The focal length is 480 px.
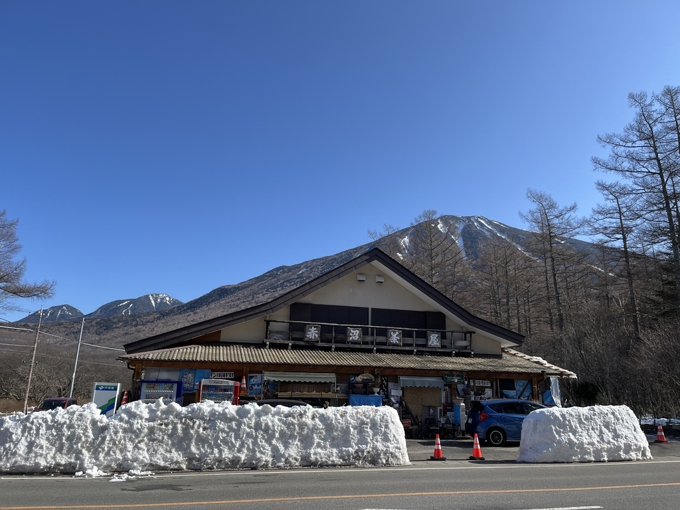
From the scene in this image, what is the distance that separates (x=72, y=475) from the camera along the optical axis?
27.7 feet

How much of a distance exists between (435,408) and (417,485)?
39.3 feet

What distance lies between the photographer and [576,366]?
29.5 meters

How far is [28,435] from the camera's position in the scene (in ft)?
28.8

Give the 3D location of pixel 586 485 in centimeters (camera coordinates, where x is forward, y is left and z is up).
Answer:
(780, -404, -379)

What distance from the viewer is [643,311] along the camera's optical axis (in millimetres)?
29406

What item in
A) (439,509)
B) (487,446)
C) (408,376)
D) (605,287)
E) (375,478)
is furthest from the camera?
(605,287)

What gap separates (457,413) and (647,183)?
701 inches

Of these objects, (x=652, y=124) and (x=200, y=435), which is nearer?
(x=200, y=435)

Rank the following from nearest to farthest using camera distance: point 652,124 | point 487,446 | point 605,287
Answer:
point 487,446
point 652,124
point 605,287

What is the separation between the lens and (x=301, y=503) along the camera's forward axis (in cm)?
629

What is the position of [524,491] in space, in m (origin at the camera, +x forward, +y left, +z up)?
(7.22, -2.81, -3.60)

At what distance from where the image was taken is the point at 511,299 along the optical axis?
47.7 metres

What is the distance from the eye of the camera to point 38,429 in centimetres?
884

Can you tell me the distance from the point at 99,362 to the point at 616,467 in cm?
6321

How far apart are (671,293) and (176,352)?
2733 cm

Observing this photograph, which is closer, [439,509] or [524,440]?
[439,509]

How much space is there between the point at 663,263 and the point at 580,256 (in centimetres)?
1067

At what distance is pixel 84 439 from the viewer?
8844mm

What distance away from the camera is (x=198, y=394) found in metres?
15.3

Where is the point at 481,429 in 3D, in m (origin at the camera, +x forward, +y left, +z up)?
(15.50, -4.63, -5.71)

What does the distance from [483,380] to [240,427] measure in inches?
520

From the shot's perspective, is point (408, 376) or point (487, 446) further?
point (408, 376)
